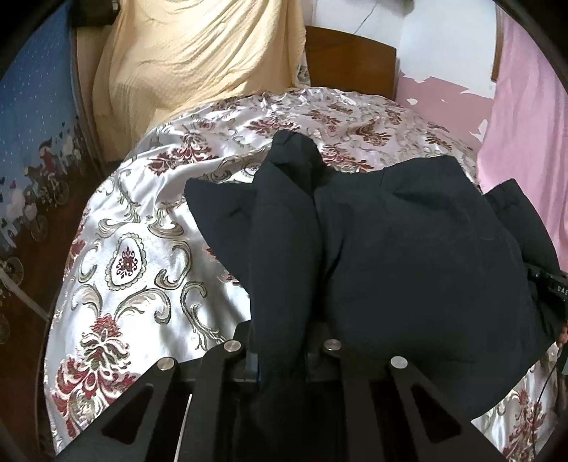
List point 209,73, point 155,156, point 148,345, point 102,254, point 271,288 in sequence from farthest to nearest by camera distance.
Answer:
point 209,73 > point 155,156 > point 102,254 > point 148,345 > point 271,288

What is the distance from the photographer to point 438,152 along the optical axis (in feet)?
2.015

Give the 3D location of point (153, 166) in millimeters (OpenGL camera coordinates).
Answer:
(-242, 155, -344)

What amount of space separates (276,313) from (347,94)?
58.60 inches

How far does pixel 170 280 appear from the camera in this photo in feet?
0.739

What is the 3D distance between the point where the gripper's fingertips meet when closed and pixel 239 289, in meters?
0.115

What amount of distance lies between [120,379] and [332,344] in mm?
198

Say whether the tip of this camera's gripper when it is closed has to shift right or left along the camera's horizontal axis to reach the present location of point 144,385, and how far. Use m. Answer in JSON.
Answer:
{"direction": "left", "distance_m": 0.043}

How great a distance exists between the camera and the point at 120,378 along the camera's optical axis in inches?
5.29

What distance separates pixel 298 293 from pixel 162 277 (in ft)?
0.657

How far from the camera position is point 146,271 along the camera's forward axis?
0.740ft

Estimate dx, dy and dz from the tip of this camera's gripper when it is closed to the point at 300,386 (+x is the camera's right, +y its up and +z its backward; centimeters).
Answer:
(0.7, -1.7, 6.1)

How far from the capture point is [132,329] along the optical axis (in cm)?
17.6

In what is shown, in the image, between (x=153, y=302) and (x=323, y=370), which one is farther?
(x=153, y=302)

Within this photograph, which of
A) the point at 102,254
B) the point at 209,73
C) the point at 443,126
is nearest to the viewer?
the point at 102,254

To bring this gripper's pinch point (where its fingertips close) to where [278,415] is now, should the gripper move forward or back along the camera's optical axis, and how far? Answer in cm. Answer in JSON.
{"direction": "back", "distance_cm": 6.7}

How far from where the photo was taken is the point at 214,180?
37.8 centimetres

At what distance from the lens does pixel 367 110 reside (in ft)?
3.011

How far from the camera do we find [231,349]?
72 millimetres

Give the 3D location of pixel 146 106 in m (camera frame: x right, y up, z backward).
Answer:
(-0.596, 0.624, -0.680)

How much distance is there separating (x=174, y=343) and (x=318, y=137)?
0.559 m

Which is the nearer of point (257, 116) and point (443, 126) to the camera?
point (257, 116)

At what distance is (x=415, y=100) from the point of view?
107.3 cm

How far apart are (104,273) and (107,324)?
7.7cm

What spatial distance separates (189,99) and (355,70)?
1169 millimetres

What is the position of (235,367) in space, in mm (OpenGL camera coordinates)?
(-16, -42, -68)

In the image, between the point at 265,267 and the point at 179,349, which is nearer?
the point at 265,267
